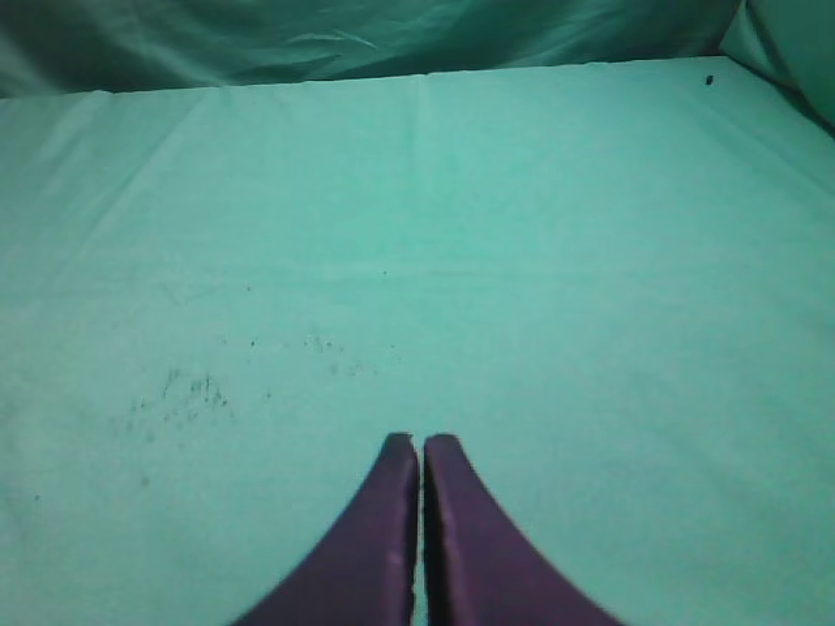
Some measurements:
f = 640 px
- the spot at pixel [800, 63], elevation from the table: 0.029 m.
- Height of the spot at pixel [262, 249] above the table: 0.000 m.
